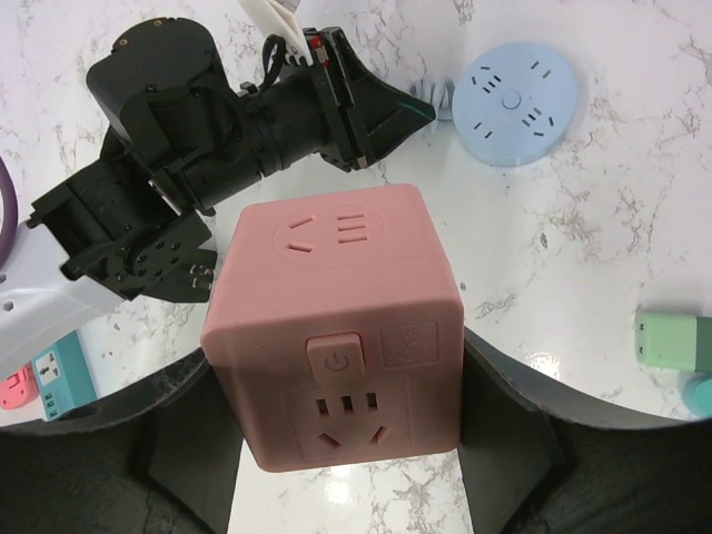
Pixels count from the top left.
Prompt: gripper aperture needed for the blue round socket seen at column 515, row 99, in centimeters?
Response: 10.2 cm.

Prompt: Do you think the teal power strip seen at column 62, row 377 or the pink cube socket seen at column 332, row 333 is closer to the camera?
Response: The pink cube socket.

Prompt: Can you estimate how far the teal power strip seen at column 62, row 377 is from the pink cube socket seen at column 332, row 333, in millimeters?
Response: 557 mm.

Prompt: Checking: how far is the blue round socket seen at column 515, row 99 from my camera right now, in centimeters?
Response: 36.8 cm.

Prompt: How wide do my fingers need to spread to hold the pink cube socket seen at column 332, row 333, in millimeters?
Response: 60 mm.

